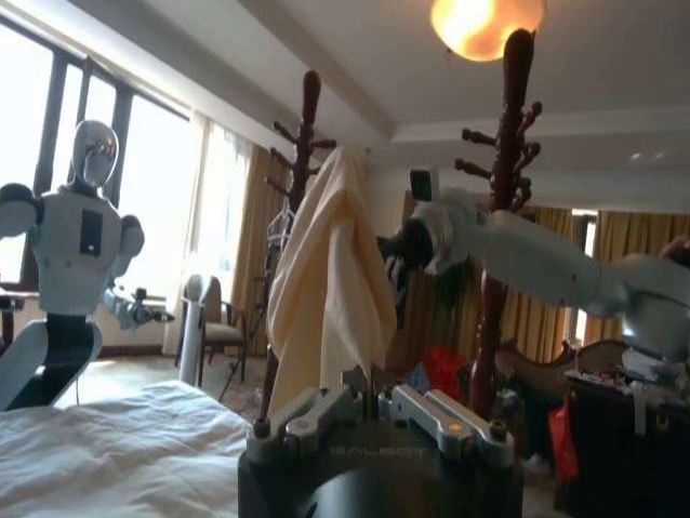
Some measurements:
What distance is the glowing ceiling lamp @ 486,25 from the camera at?
1: 1.06 m
2: 2.97 m
3: 1.77 m
4: 0.63 m
3
How far off is the dark wooden coat stand @ 506,173 from the glowing ceiling lamp @ 486,25?
1: 1.00 m
2: 0.45 m
3: 0.67 m
4: 0.30 m
1
distance camera the dark wooden coat stand @ 506,173
1: 1.08 m
2: 0.59 m
1
Estimate the distance that separates the spot at 558,29 and the spot at 30,266.
1: 4.88 m
2: 33.21 m
3: 17.53 m
4: 9.25 m
1
Give me the depth of the spot at 665,400.
1: 2.42 m
2: 1.26 m
3: 8.85 m
4: 4.62 m
1
Range to the spot at 30,266?
1: 7.37 m
2: 3.49 m
3: 5.07 m
2
which is nearer, the spot at 43,34 or the spot at 156,478
1: the spot at 43,34
2: the spot at 156,478
2
